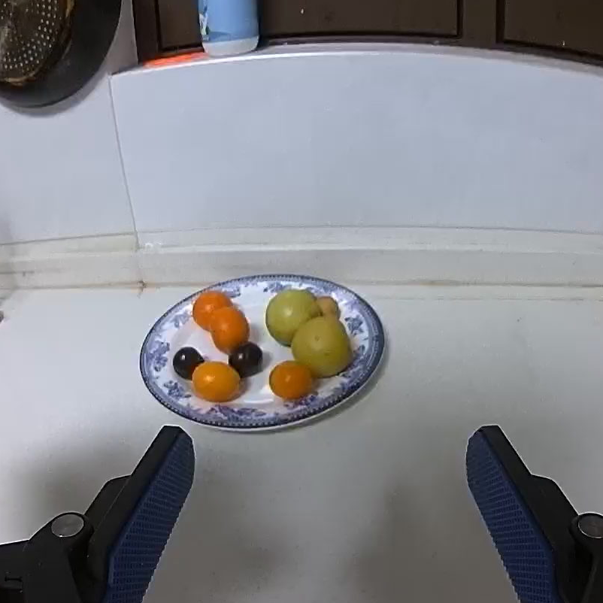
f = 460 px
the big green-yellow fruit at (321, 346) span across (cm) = 4.5
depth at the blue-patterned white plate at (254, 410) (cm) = 34.2
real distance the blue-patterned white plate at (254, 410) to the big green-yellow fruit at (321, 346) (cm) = 7.2
